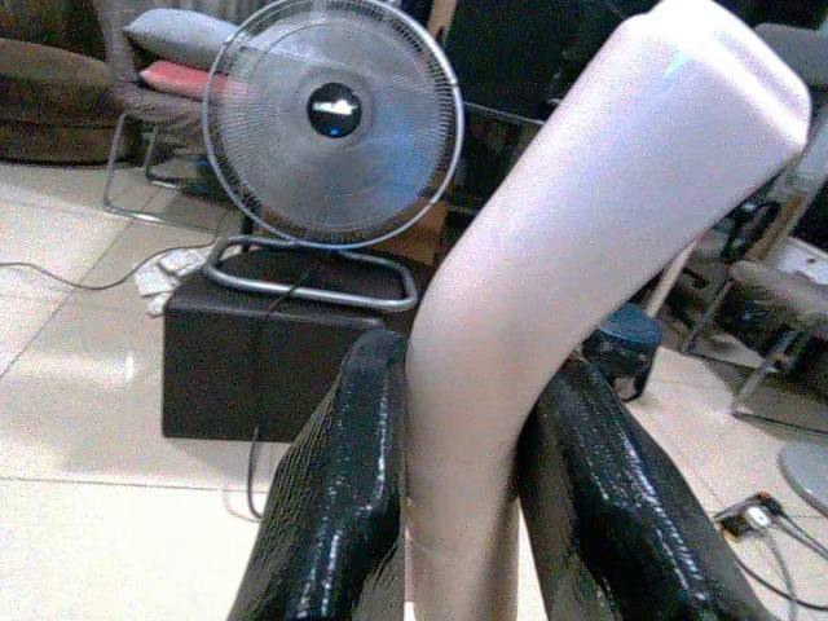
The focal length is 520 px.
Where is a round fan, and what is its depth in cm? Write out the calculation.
Pixel: (334, 104)
Edges: (203, 124), (462, 124)
Apparent size = 462 - 203 = 259 px
True size ~ 43.5 cm
Depth = focal length * true size / apparent size = 520 * 43.5 / 259 = 87.3 cm
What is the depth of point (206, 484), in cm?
89.0
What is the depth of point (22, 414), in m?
0.914
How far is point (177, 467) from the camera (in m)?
0.904
